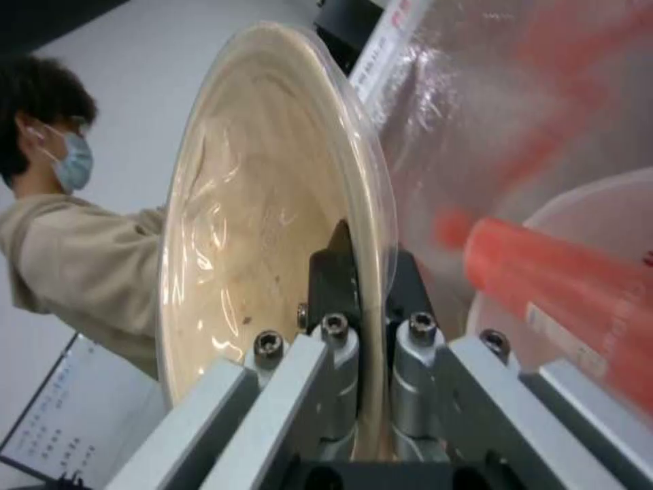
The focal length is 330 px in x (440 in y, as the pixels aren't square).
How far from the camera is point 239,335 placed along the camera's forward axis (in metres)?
0.195

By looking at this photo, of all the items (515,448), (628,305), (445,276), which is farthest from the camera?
(445,276)

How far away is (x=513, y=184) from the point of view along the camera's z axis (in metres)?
0.349

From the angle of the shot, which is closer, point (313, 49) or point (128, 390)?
point (313, 49)

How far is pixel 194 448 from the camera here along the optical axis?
68 millimetres

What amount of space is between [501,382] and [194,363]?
16.6 cm

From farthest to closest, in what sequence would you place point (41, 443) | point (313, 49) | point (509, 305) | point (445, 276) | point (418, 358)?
point (41, 443)
point (445, 276)
point (509, 305)
point (313, 49)
point (418, 358)

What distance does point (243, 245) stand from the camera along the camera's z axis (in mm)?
202

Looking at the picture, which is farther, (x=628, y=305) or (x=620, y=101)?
(x=620, y=101)

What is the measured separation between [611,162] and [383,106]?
21.5 centimetres

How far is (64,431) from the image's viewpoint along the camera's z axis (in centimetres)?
181.2

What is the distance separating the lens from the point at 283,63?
145mm

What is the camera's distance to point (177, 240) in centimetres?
20.6

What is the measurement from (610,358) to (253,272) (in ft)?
0.809

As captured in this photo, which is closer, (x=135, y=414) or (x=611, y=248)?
(x=611, y=248)

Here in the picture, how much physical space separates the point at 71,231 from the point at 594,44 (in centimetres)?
88.3

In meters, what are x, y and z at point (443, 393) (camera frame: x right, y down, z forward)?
(0.033, 0.030, 0.092)

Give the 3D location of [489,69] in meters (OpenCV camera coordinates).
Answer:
(0.163, -0.133, 0.328)

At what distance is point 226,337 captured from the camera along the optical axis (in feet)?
0.639

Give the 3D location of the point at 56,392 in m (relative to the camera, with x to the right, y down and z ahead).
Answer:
(-1.538, 0.626, 1.873)

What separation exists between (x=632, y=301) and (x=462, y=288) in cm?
16.0

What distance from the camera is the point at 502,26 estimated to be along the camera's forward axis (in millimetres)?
317

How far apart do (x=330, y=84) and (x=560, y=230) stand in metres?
0.300
